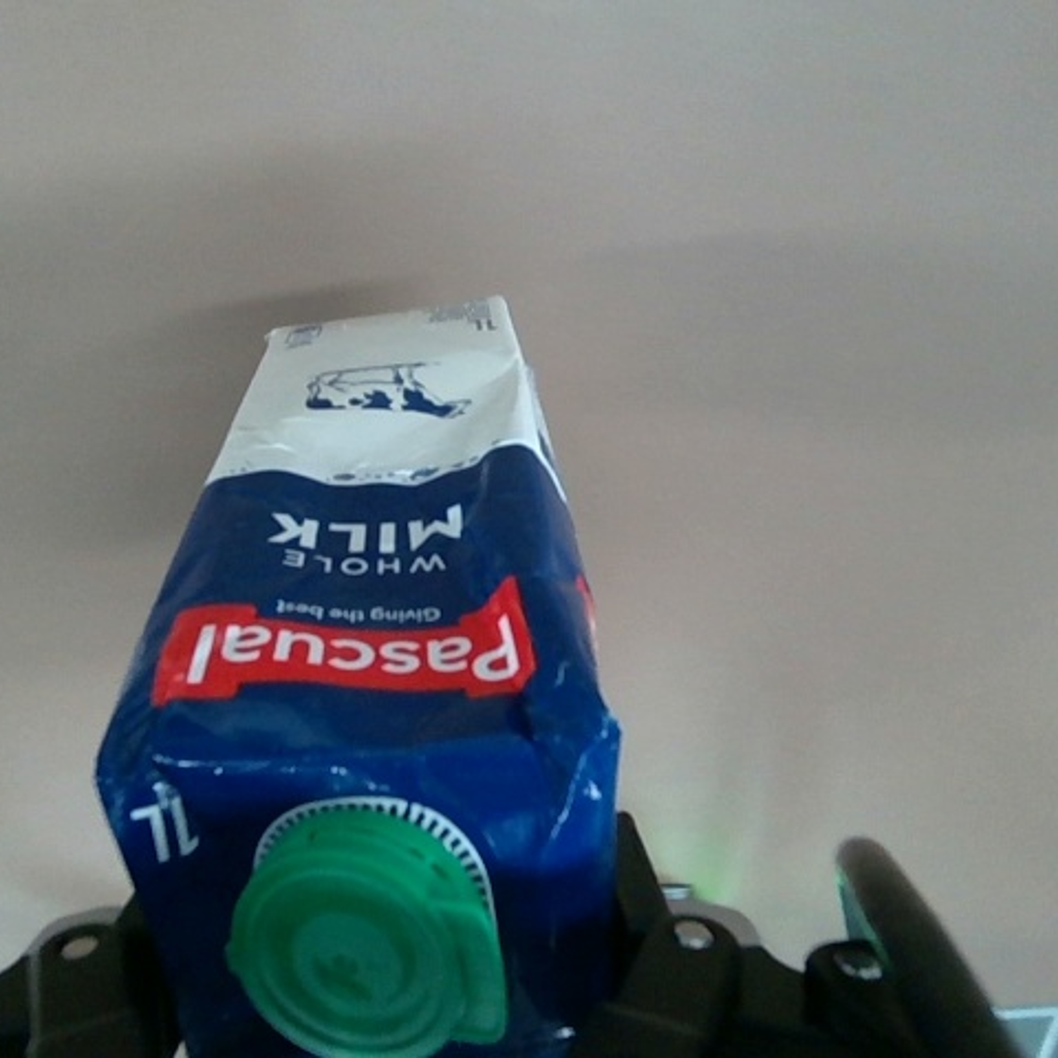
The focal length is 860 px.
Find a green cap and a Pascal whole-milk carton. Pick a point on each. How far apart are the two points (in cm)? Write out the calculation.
Green cap: pixel (364, 942), depth ≈ 9.3 cm
Pascal whole-milk carton: pixel (360, 750), depth ≈ 9.2 cm
Offset in the image plane ≈ 2.2 cm
Depth offset = 9.3 - 9.2 = 0.1 cm
Total distance = √(offset in the image plane² + depth offset²) = √(2.2² + 0.1²) = 2.2 cm
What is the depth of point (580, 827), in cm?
9.7
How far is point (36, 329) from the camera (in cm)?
41.8
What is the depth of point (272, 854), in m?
0.093
